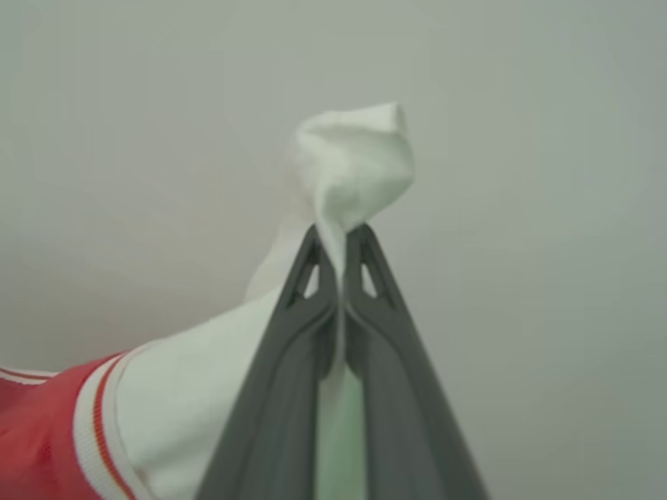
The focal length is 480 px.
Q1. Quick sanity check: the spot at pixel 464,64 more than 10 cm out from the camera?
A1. Yes

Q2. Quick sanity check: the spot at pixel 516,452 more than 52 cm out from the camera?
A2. No

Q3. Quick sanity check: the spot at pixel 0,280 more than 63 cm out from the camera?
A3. No

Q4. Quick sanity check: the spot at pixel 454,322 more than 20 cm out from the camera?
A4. Yes

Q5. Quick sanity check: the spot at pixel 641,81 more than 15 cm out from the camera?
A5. Yes

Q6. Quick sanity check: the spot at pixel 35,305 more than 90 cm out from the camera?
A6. No

